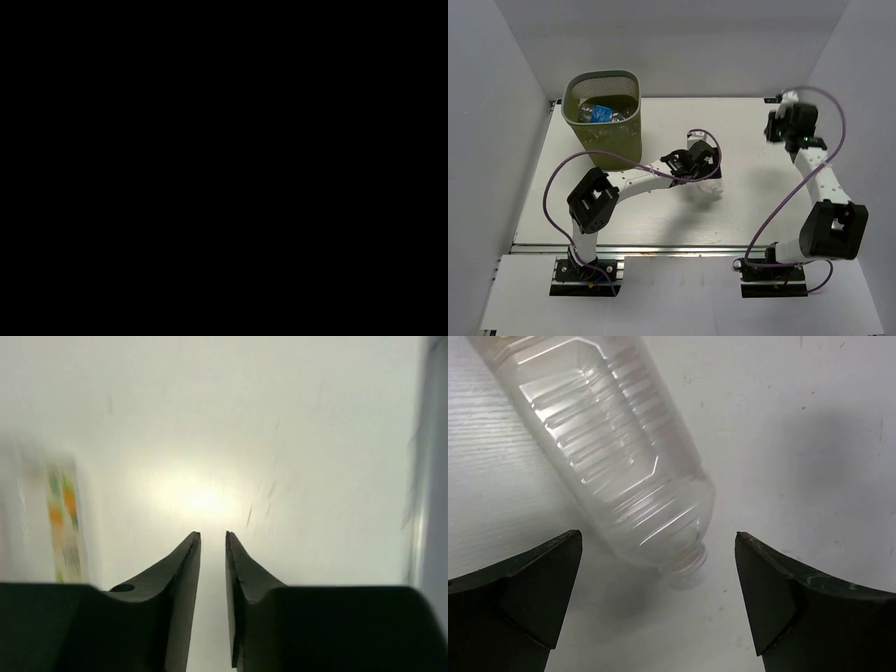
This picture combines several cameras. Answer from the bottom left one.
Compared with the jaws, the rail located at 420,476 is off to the right.
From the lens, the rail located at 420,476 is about 34.6 cm away.
